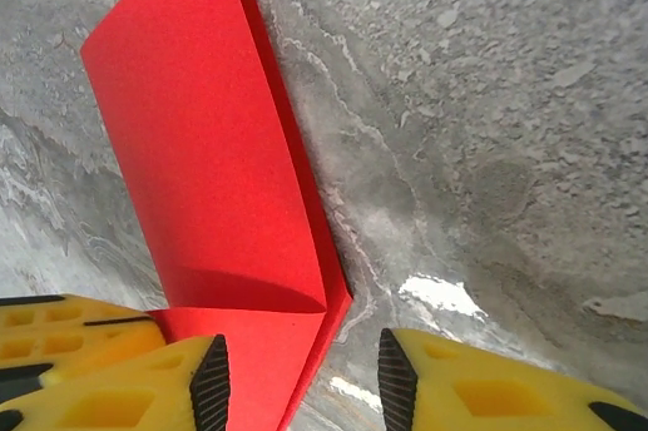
[request] From the wrist cam's point of view, where is the red paper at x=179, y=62 relative to the gripper's aim, horizontally and vertically?
[reply] The offset is 34 mm left and 41 mm up.
[request] If the hand keeps moving straight where it points, how far until the fingertips are level with the red paper?
[reply] Still 68 mm.
